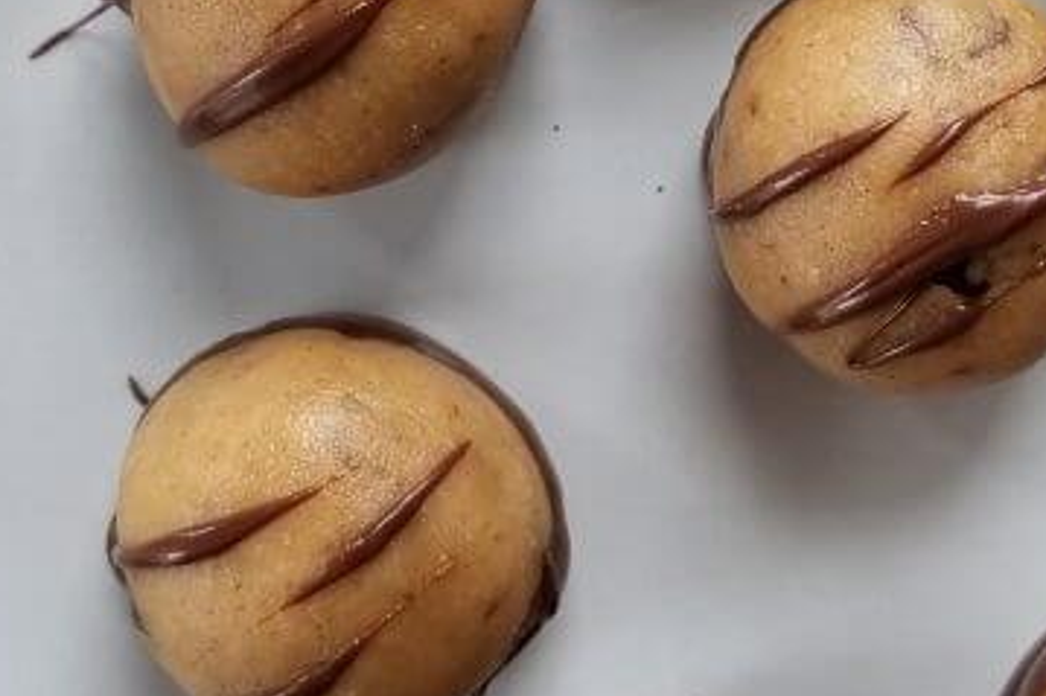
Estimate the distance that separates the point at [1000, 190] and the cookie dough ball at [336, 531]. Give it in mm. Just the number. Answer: 61
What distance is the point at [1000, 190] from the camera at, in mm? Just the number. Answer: 255
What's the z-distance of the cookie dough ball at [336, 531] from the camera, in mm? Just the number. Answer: 255
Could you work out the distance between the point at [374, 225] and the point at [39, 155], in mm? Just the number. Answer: 30
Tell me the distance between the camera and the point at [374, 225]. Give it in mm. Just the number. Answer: 279
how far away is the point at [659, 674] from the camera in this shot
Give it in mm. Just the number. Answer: 279
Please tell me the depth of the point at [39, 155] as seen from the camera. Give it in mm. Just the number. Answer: 279
